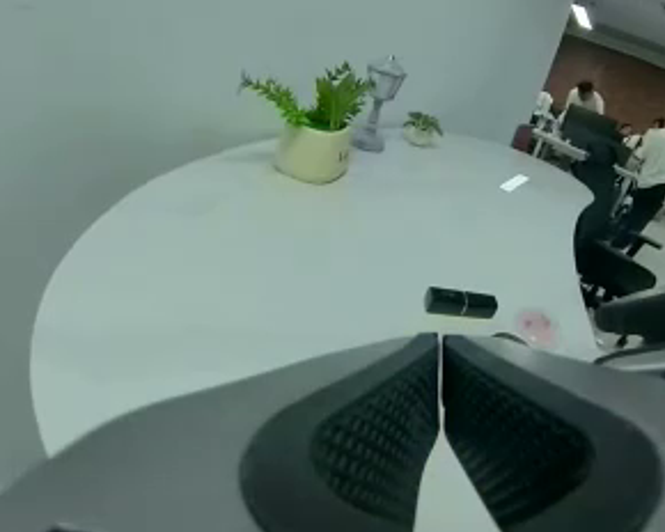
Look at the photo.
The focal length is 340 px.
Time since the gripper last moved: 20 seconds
Query: Looking at this photo, what's the depth of the surface at x=274, y=92?
Result: 0.429 meters
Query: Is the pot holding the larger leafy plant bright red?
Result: No, it's a pale cream color.
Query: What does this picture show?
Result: A gripper is held over a white table with potted plants, a small lamp-post ornament, a black tube and a round pinkish item, with people and office chairs in the background.
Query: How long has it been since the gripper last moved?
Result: It has been 20 seconds since the gripper last moved.
